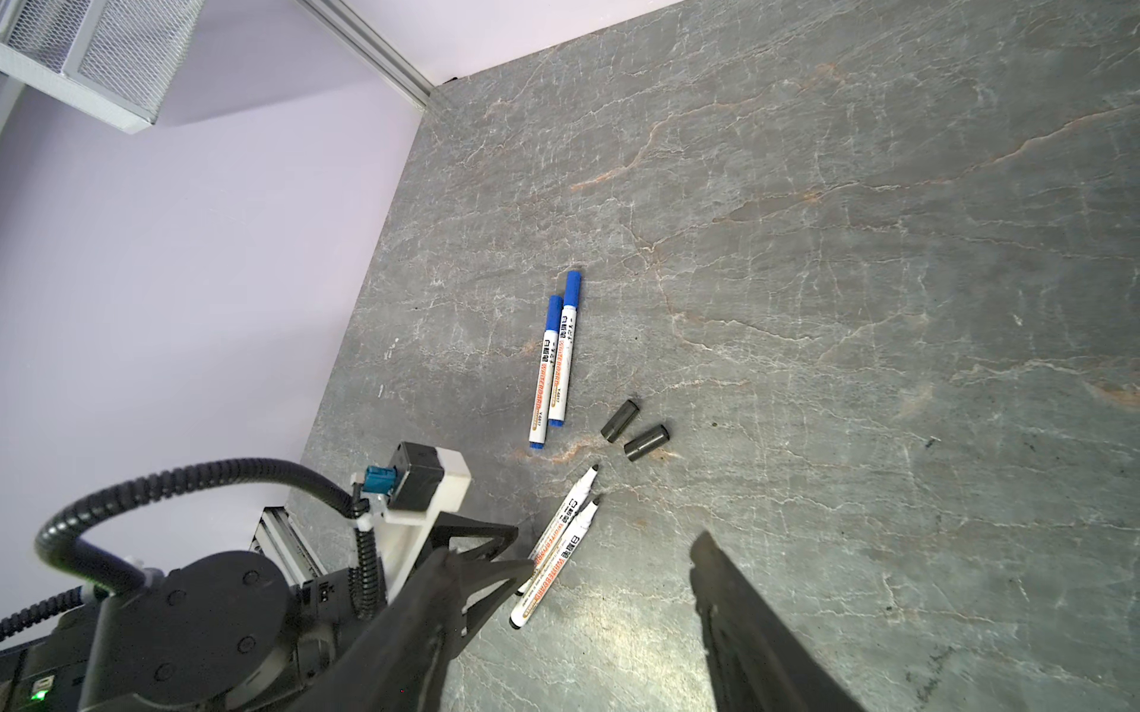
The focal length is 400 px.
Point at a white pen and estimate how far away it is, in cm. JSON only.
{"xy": [579, 490], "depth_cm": 32.5}
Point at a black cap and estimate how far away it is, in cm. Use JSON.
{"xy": [627, 411], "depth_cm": 31.7}
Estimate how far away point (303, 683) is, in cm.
22.8
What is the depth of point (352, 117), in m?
0.65
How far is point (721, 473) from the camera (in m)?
0.28
